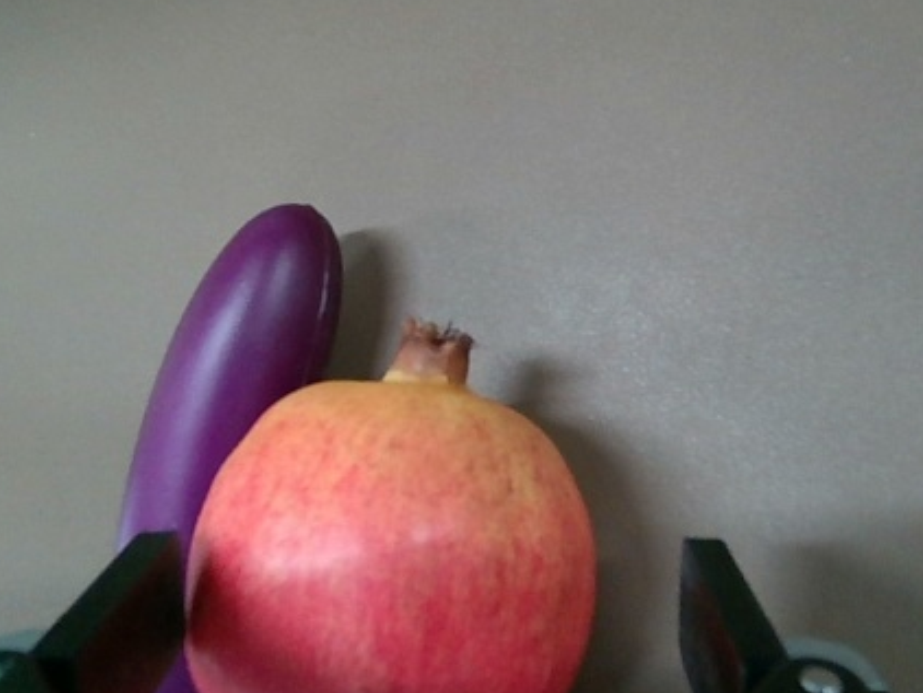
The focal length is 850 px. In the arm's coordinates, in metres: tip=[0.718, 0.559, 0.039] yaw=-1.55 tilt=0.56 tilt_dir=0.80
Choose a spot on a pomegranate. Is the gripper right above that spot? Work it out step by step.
Pomegranate: at (390, 573)
Going straight down, the gripper lands at: (439, 556)
Gap right in the picture ≈ 0.006 m (measured parallel to the ground, though from here the point appears left of the landing spot)
Gap up in the picture ≈ 0.000 m
Picture right, in the arm's axes = (cos(yaw), sin(yaw)) = (cos(-1.55), sin(-1.55)) = (0.021, -1.000)
Picture up, in the arm's axes = (-sin(yaw), cos(yaw)) = (1.000, 0.021)
Move = gap right × picture right + gap up × picture up = 0.006 × (0.021, -1.000) + 0.000 × (1.000, 0.021) = (0.000, -0.006) m
Goal = tip + move = (0.718, 0.559) + (0.000, -0.006) = (0.718, 0.553) m
Distance to move = √(0.000² + (-0.006)²) = 0.006 m
Lined up (within 0.02 m)? 0.006 < 0.02, so yes
